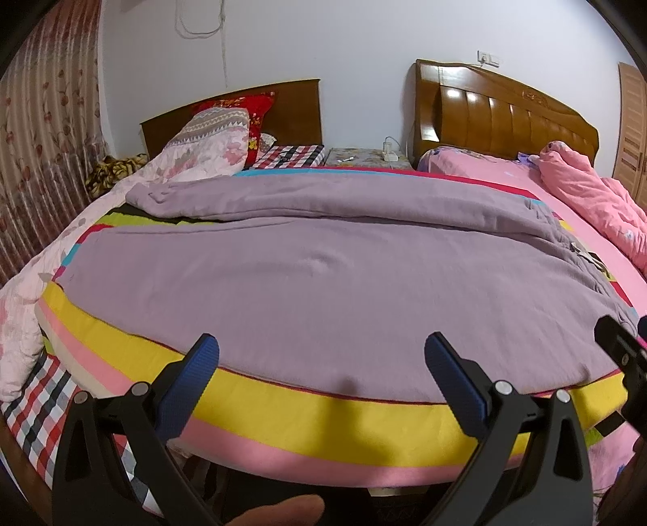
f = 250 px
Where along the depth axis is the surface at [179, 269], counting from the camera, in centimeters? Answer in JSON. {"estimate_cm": 27.4}
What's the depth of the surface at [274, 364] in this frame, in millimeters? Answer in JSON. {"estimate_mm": 180}
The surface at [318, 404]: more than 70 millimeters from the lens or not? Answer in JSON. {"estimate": true}
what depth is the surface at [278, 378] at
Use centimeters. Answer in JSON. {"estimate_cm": 17.1}
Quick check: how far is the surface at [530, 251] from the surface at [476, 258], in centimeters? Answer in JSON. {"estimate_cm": 11.0}
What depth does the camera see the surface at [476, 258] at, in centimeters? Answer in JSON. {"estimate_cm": 25.7}
